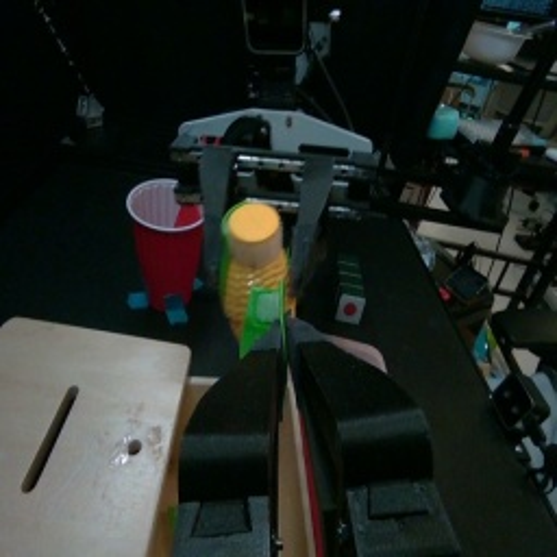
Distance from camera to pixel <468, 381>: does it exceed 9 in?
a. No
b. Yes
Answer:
b
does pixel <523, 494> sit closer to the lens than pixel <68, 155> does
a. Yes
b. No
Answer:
a
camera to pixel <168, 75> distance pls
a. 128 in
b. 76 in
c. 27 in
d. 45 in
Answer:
c
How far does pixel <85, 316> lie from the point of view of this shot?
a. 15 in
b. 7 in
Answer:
a
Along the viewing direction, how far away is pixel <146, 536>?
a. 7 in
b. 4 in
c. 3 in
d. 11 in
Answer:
a
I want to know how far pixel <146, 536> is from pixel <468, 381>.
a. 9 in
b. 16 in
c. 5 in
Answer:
b
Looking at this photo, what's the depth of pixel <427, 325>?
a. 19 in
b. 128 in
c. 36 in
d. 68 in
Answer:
a
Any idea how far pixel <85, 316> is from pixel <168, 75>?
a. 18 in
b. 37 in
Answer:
a
